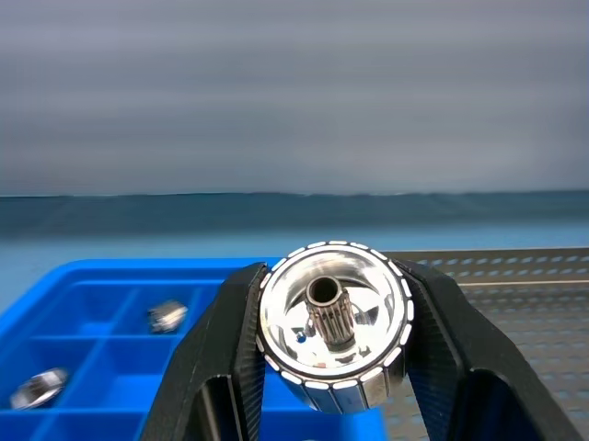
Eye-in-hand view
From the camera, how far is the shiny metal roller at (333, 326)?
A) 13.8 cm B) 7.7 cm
B)

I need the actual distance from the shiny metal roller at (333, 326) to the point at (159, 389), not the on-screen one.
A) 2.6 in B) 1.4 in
B)

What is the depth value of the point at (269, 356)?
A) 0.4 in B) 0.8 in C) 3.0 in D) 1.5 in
C)

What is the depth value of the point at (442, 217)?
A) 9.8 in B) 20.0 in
B)

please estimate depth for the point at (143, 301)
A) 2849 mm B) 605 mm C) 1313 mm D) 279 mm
D)

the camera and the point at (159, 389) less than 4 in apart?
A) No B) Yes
B)

